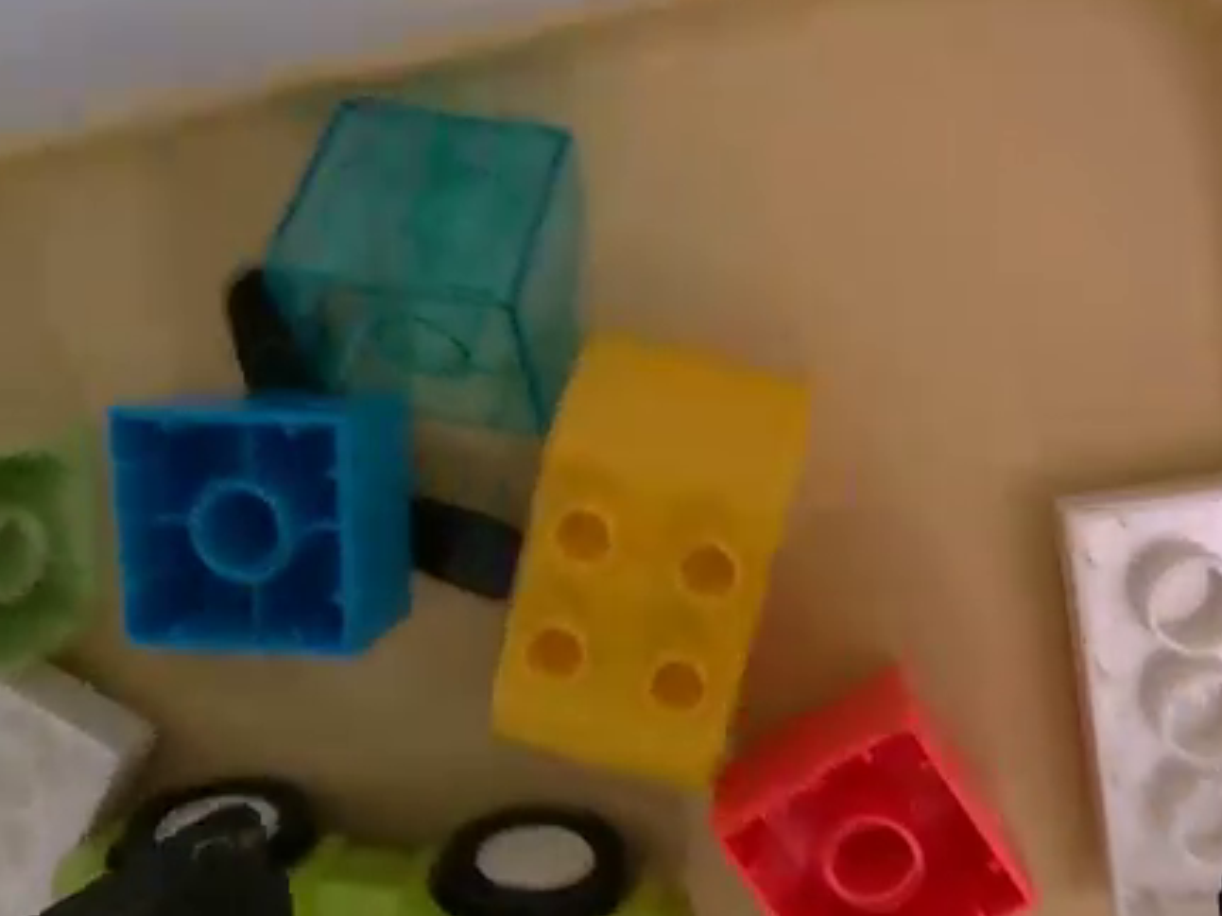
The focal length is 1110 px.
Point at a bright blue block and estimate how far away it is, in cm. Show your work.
Position in the image: (265, 528)
Endpoints: (260, 398), (260, 653)
Apparent size = 653 - 398 = 255 px
True size ≈ 3.3 cm
Distance from the camera = focal length × true size / apparent size = 1110 × 3.3 / 255 = 14.4 cm
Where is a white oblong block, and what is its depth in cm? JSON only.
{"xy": [1200, 704], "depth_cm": 15.2}
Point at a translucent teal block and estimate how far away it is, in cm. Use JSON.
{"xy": [423, 253], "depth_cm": 13.7}
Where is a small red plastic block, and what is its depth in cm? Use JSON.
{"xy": [874, 832], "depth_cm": 14.8}
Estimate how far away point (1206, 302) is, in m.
0.151
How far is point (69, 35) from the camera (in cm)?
16.2
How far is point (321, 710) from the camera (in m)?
0.174
